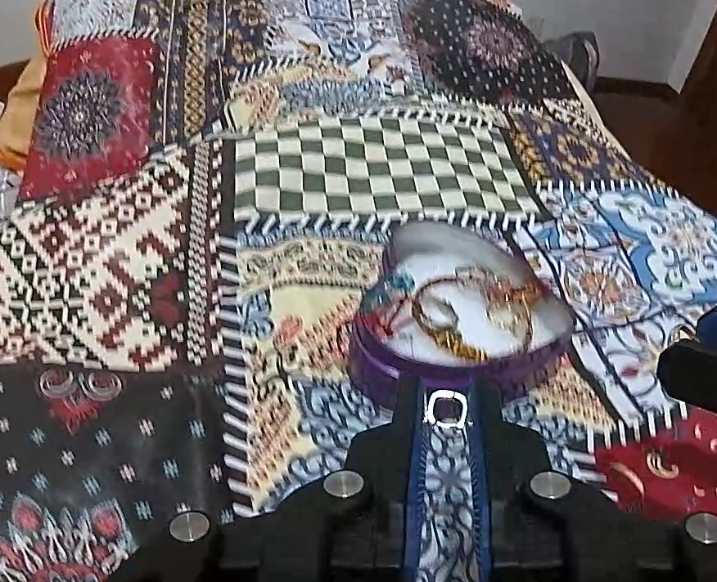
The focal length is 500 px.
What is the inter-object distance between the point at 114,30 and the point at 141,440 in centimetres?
52.6

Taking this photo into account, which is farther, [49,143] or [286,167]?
[49,143]

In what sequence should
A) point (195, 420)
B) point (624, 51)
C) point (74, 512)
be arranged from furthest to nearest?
point (624, 51) > point (195, 420) > point (74, 512)

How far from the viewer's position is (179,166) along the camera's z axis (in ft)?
1.003

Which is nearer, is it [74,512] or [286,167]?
[74,512]

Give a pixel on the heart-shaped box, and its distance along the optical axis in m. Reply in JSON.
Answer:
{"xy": [457, 307], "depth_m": 0.233}

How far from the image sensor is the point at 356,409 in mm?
207

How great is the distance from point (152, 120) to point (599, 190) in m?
0.464

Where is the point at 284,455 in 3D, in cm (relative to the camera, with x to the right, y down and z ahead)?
(-3.0, 6.4, 18.8)

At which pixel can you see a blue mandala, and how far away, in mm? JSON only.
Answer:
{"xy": [85, 115], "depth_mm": 493}

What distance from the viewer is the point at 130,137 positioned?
1.634 ft

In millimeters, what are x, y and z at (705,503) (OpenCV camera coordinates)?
(140, 94, 160)

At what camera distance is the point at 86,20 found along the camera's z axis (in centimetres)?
49.5

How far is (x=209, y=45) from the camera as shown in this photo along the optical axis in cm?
55.1

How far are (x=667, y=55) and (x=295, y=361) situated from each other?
230.3cm

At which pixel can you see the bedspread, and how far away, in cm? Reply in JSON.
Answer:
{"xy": [138, 258], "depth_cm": 26.7}

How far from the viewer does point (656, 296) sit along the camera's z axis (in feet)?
0.926

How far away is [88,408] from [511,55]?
695 mm

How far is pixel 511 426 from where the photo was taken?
3.84 inches

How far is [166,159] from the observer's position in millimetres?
304

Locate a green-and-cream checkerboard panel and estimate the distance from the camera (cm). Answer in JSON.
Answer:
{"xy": [376, 164], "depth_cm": 32.9}
